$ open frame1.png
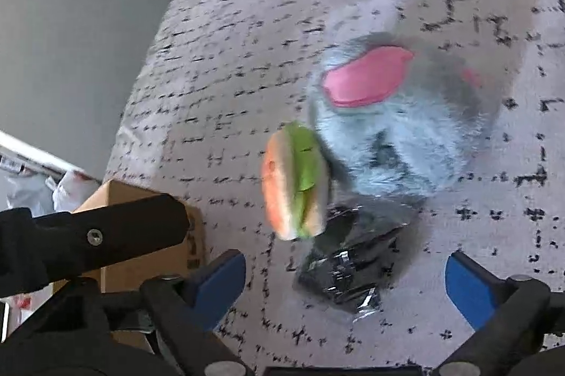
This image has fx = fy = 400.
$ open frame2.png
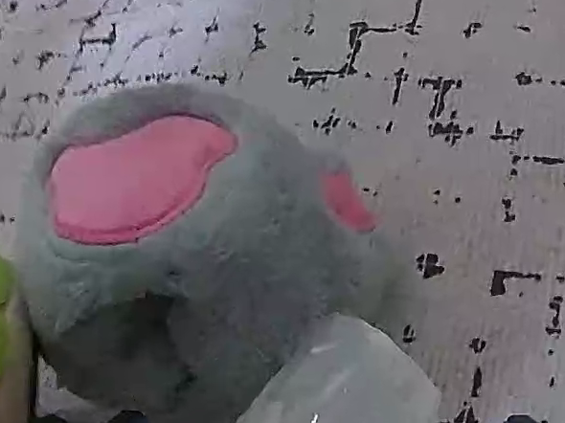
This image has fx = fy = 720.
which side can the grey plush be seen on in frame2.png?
left
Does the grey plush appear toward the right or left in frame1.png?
right
